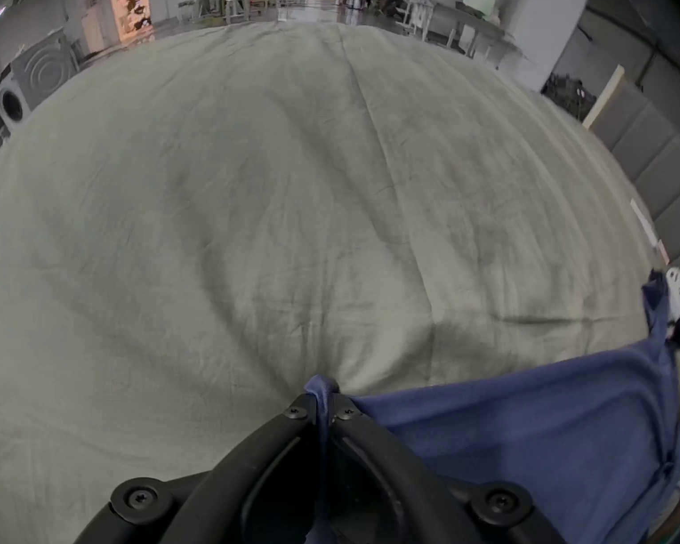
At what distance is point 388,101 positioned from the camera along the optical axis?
0.208m

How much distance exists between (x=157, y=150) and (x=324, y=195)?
13.2cm

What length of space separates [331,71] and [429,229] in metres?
0.231

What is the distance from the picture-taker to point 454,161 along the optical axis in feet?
0.575

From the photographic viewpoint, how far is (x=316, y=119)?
17.0 centimetres

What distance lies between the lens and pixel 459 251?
0.133m

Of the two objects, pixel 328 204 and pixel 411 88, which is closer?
pixel 328 204

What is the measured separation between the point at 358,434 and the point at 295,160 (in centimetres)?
14.5

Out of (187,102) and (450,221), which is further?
(187,102)

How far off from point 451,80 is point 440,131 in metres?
0.221

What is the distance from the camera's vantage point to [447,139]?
0.191 meters

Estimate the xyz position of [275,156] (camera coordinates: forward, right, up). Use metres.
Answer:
(0.144, -0.039, 0.072)

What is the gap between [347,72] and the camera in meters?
0.236

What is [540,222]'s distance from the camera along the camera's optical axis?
0.551ft

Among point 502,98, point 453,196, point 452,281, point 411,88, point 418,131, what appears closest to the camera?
point 452,281

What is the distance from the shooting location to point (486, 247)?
13.9 centimetres

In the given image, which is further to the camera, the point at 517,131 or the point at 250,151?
the point at 517,131

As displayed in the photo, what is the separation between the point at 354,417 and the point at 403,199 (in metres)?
0.117

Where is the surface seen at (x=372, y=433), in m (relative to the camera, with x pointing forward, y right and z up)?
(0.072, 0.011, -0.053)

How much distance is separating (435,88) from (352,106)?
0.165 m

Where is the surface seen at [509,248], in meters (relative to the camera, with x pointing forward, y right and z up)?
(0.144, 0.112, 0.017)

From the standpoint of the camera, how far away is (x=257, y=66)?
0.223 m

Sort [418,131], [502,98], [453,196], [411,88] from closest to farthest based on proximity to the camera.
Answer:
[453,196]
[418,131]
[411,88]
[502,98]
